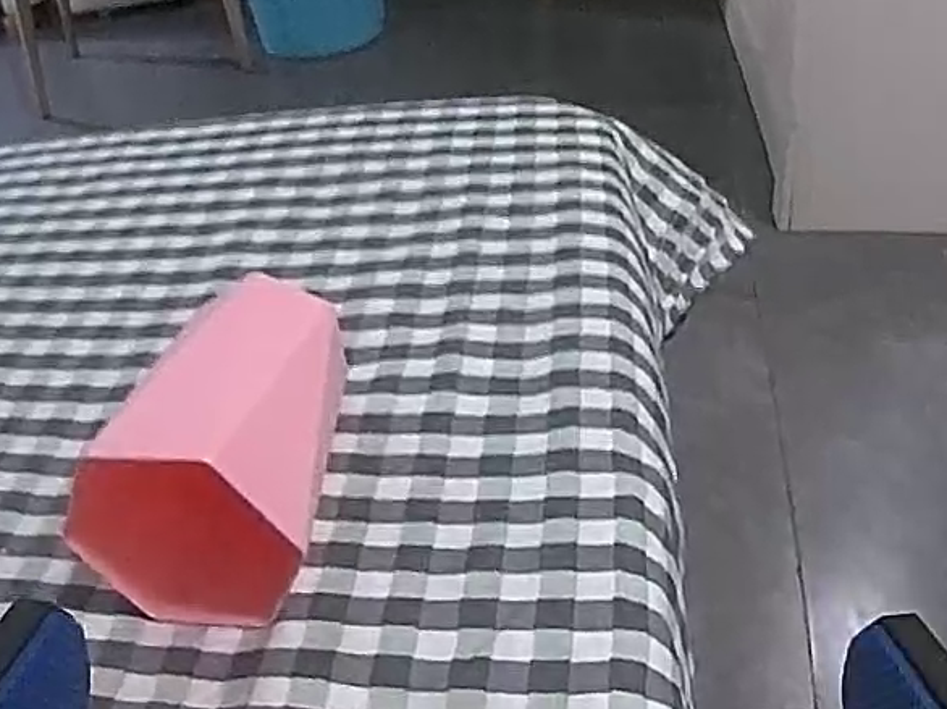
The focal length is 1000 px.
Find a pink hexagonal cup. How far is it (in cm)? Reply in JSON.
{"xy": [196, 495], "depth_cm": 23.2}
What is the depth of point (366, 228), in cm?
42.0
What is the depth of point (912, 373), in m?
1.06
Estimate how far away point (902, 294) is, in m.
1.18
